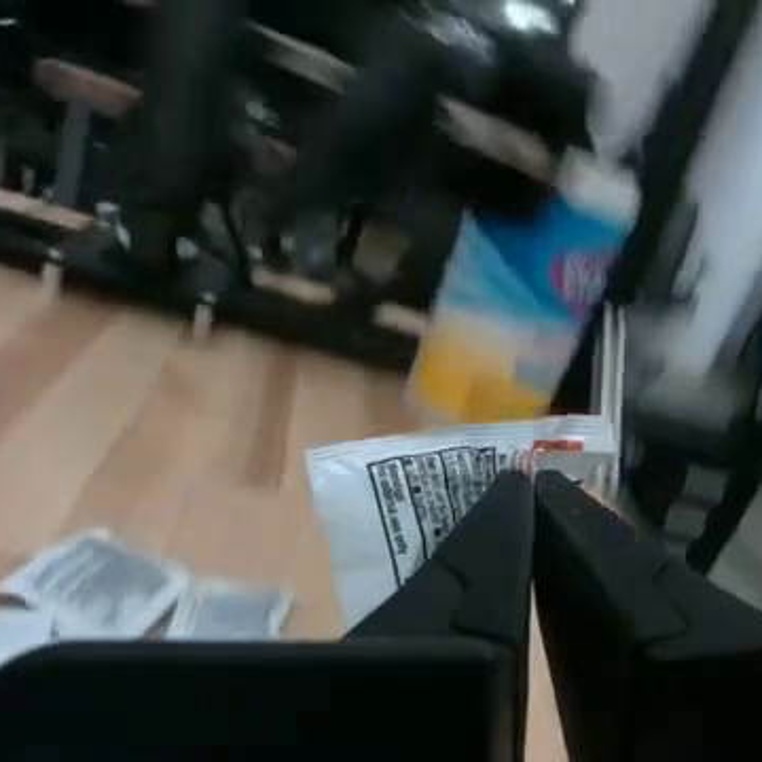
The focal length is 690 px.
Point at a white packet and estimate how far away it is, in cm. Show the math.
Location: (106, 589)
Edges: (32, 559), (158, 620)
Apparent span = sqrt((158 - 32)**2 + (620 - 559)**2) = 140 px
Actual span ~ 5.5 cm
Distance from the camera = focal length * actual span / apparent span = 690 * 5.5 / 140 = 27.1 cm
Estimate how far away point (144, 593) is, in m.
0.26
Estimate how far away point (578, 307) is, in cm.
47.1
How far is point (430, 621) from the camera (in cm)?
6.1
